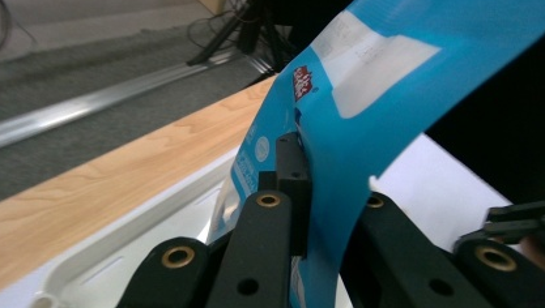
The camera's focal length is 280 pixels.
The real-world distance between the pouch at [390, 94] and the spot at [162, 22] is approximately 1.738 metres.
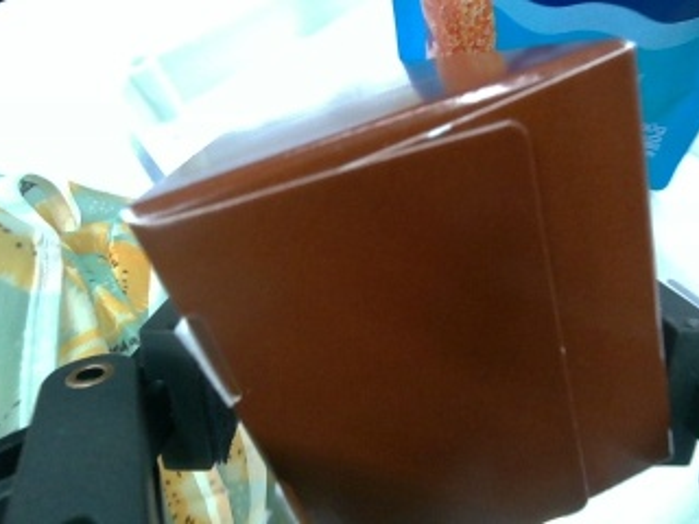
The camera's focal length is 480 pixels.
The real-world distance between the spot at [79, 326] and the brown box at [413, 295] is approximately 0.103 metres.
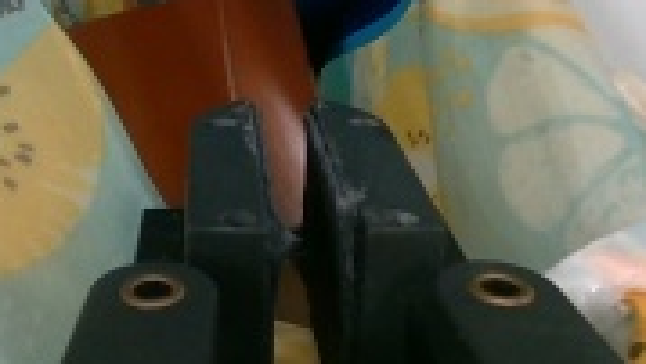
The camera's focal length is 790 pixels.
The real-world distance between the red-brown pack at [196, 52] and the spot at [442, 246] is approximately 0.061 metres.
